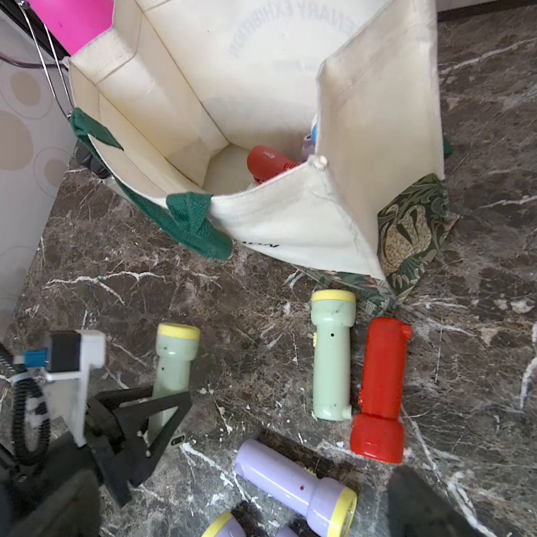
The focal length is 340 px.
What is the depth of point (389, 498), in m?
0.096
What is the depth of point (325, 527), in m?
0.293
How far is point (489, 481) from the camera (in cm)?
28.3
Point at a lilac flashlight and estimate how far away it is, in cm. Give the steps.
Location: (322, 499)
Endpoints: (240, 449), (350, 523)
Size in the image = √((350 − 240)² + (523 − 449)²) = 133 px
Physical size ≈ 12.0 cm
Depth = focal length × physical size / size in the image = 340 × 12.0 / 133 = 30.7 cm
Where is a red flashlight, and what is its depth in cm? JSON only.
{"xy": [379, 429], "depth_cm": 29.3}
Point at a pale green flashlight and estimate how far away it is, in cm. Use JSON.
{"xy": [332, 304], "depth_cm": 33.6}
